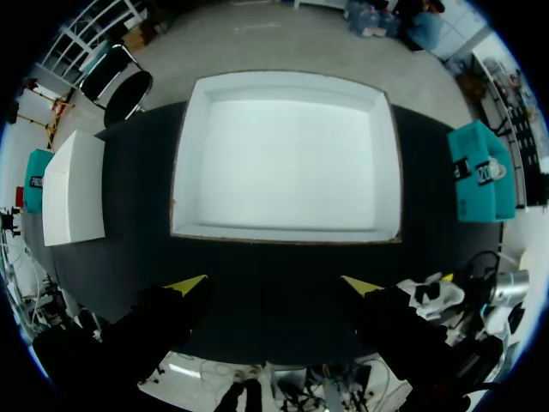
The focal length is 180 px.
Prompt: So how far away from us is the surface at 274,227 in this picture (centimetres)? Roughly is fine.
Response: Approximately 35 centimetres.

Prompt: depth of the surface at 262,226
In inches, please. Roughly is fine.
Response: That's 14 inches.

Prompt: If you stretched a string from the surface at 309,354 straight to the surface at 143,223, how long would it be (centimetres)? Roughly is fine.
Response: approx 52 centimetres

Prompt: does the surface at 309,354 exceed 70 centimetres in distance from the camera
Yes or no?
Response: no

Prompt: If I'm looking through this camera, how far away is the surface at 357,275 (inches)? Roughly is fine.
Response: 14 inches, roughly.

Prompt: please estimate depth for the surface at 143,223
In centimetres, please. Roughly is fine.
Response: That's 35 centimetres.

